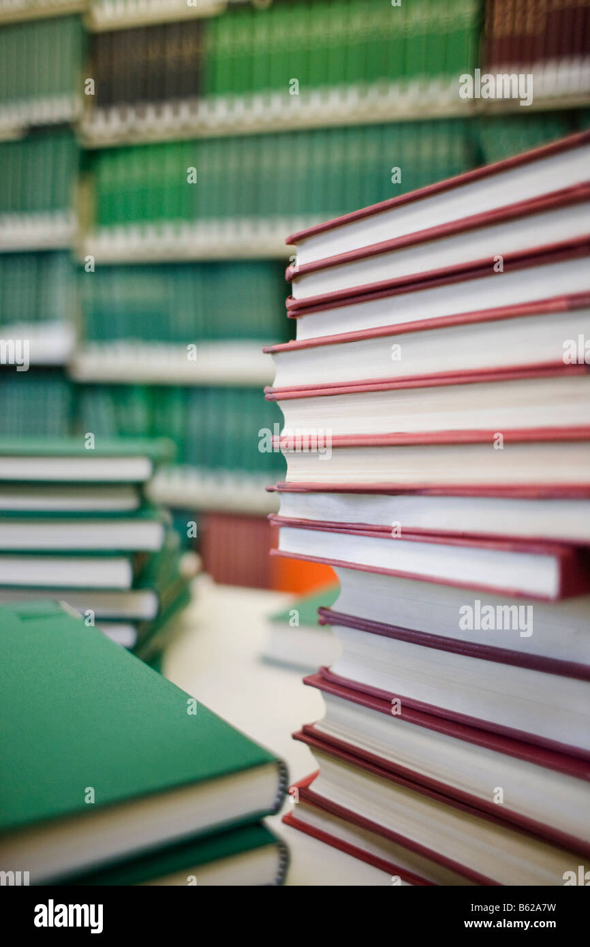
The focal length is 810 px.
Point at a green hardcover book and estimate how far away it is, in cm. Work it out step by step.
Location: (204, 862)
Endpoints: (72, 881), (286, 852)
Span in the image = √((286 - 72)² + (881 - 852)²) = 216 px
Actual span ≈ 13.6 cm
Distance = focal length · actual span / span in the image = 810 · 13.6 / 216 = 51.0 cm
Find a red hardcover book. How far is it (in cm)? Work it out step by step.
Location: (362, 843)
Endpoints: (293, 806), (464, 883)
Span in the image = √((464 - 293)² + (883 - 806)²) = 188 px
Actual span ≈ 14.4 cm
Distance = focal length · actual span / span in the image = 810 · 14.4 / 188 = 62.0 cm
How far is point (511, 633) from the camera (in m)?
0.56
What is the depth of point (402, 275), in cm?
59.5
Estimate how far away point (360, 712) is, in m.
0.63
